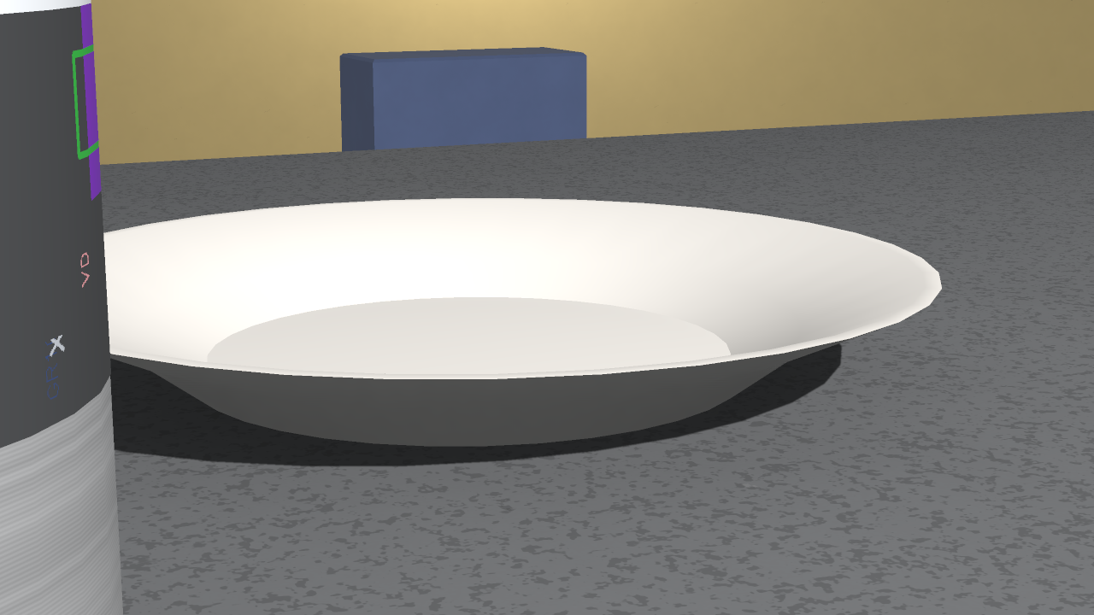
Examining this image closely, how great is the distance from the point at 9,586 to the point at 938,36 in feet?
11.430

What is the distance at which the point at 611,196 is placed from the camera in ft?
1.879

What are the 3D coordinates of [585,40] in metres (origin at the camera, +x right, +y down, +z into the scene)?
(0.075, -0.513, 3.431)

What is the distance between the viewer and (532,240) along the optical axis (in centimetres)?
41.3

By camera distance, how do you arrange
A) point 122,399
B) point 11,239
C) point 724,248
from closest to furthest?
point 11,239, point 122,399, point 724,248

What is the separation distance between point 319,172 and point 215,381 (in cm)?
35.7

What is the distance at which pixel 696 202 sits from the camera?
561 millimetres

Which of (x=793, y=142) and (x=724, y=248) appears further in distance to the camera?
(x=793, y=142)

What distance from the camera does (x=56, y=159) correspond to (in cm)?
16.0

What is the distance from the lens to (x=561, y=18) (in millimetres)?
3417

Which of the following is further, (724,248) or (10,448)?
(724,248)

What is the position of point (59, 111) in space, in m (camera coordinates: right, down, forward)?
(-0.044, -0.018, 0.160)

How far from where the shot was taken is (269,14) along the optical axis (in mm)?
3361

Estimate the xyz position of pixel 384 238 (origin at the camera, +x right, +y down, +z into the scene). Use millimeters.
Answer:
(-38, -16, 412)

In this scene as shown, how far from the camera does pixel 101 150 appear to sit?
11.093 feet

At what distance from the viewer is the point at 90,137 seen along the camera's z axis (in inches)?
6.68

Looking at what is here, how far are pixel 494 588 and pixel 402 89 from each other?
207.3cm

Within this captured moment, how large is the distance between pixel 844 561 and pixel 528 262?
176mm

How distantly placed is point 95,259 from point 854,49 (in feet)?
11.203

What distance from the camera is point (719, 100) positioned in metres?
3.481

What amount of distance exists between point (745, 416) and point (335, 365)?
0.255 feet

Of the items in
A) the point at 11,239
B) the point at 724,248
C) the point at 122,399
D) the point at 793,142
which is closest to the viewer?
the point at 11,239
